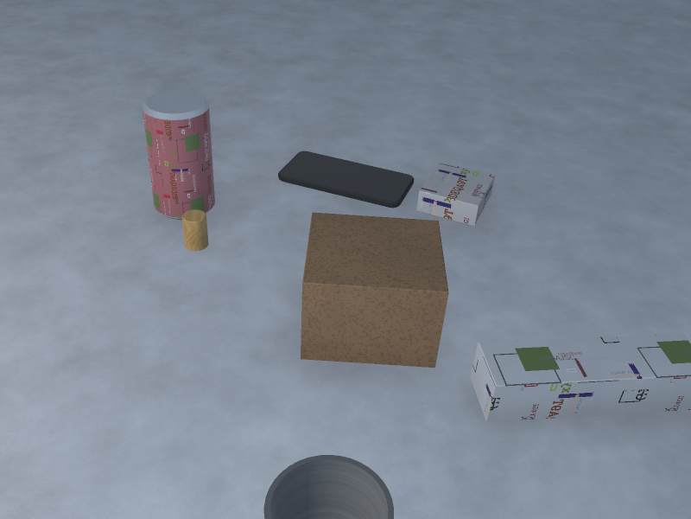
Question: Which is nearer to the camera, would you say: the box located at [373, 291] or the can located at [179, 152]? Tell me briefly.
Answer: It looks like the box is nearer.

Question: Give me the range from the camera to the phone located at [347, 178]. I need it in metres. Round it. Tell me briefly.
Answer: Roughly 0.82 m.

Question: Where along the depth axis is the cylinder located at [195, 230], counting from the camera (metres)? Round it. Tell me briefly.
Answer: 0.69 m, roughly.

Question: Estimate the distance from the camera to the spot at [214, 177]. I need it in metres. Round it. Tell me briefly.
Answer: The depth is 0.82 m.

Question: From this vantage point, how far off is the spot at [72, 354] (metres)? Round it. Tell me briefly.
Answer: About 0.57 m from the camera.

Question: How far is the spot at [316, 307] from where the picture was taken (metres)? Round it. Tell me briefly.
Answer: Its depth is about 0.55 m.

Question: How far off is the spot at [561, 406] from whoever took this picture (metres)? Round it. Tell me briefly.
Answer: Close to 0.54 m.

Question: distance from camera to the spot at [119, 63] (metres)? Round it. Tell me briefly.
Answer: Looks like 1.10 m.

